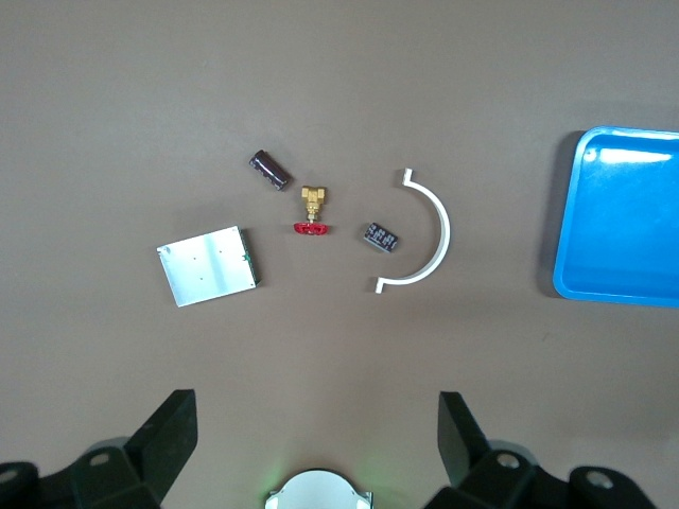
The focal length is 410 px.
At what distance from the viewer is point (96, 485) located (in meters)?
0.094

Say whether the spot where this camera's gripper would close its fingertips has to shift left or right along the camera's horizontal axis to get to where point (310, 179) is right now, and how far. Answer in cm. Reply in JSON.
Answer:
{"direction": "left", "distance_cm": 4.0}

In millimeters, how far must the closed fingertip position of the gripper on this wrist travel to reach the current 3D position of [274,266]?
516

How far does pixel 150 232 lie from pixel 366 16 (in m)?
0.469

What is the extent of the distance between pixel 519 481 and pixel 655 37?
29.85 inches

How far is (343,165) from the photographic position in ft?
2.094

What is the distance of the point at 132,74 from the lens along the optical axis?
612 millimetres

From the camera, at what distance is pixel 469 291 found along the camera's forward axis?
2.213 feet

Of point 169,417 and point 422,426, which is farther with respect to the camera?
point 422,426

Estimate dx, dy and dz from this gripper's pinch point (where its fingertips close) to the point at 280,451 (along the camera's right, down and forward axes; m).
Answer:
(-0.100, 0.280, 0.563)

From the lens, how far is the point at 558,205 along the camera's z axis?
2.126 ft

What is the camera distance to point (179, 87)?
0.616m

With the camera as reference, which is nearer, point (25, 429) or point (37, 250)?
point (37, 250)

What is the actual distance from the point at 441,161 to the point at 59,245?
24.58 inches

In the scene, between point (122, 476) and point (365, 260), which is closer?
point (122, 476)

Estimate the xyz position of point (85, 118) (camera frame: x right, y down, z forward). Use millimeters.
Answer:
(-394, -215, 623)

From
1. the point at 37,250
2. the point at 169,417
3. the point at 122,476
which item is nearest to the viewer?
the point at 122,476

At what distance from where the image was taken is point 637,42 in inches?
23.78

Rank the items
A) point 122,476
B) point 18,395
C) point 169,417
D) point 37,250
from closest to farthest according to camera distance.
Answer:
point 122,476 < point 169,417 < point 37,250 < point 18,395

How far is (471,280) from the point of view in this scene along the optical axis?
2.202 feet

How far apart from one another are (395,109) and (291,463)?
0.628m

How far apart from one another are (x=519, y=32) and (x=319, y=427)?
0.709 m

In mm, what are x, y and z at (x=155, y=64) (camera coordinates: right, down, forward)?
(-280, -291, 609)

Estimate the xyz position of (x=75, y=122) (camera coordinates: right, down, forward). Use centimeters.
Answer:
(-40.9, -20.9, 62.4)

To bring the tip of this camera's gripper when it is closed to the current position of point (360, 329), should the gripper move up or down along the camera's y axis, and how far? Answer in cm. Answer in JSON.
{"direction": "down", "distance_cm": 5.5}

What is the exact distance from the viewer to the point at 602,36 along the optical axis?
23.72 inches

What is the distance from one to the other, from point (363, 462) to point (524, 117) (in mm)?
639
